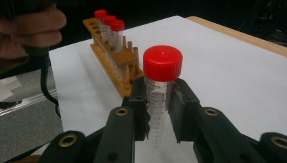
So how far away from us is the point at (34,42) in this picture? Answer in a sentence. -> The camera sees the point at (34,42) at a depth of 150mm.
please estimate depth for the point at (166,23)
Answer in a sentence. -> The depth at the point at (166,23) is 559mm.
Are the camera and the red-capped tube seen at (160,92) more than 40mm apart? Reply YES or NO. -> YES
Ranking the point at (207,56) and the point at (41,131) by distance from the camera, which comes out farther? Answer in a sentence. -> Depth comparison of the point at (207,56) and the point at (41,131): the farther is the point at (41,131).
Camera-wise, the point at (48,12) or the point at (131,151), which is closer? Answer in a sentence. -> Of the two, the point at (48,12) and the point at (131,151), the one nearest the camera is the point at (131,151).
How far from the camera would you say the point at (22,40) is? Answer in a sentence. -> The point at (22,40) has a depth from the camera of 147mm.
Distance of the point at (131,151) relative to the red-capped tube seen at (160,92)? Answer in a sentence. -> Between the red-capped tube seen at (160,92) and the point at (131,151), the distance is 36mm.
